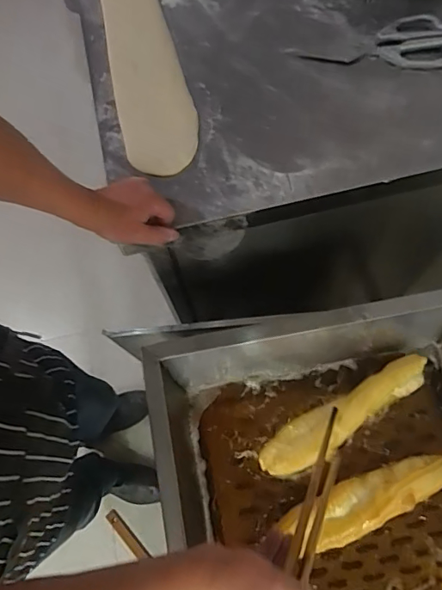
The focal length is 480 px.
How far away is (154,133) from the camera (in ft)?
2.25

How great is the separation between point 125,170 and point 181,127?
10.5cm

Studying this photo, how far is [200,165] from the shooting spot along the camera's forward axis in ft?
2.18

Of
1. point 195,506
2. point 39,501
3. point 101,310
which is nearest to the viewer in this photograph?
point 39,501

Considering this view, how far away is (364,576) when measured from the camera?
66.5 cm

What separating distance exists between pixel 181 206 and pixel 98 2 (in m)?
0.40

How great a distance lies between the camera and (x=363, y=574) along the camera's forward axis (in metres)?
0.67

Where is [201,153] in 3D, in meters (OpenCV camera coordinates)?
(-0.029, -0.197, 0.669)

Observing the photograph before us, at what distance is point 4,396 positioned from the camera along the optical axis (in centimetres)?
46.7

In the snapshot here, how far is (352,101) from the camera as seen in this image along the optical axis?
27.20 inches

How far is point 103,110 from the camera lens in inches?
27.70

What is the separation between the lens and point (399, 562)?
0.67 m

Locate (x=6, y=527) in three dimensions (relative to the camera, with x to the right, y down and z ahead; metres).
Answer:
(-0.223, 0.240, 0.493)

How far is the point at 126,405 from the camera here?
1.33 metres

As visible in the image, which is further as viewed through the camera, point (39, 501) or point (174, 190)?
point (174, 190)

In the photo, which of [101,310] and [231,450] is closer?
[231,450]

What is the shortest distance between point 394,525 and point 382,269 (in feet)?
1.55

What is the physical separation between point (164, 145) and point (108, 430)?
87.2 centimetres

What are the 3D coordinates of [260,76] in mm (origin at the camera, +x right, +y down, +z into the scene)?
(57, -321, 706)

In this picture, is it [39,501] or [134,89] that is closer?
[39,501]

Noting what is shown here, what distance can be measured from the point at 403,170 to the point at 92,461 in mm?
937

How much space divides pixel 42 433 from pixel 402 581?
20.07 inches

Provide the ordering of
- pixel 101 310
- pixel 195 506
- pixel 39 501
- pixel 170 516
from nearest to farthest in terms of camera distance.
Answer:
pixel 39 501
pixel 170 516
pixel 195 506
pixel 101 310
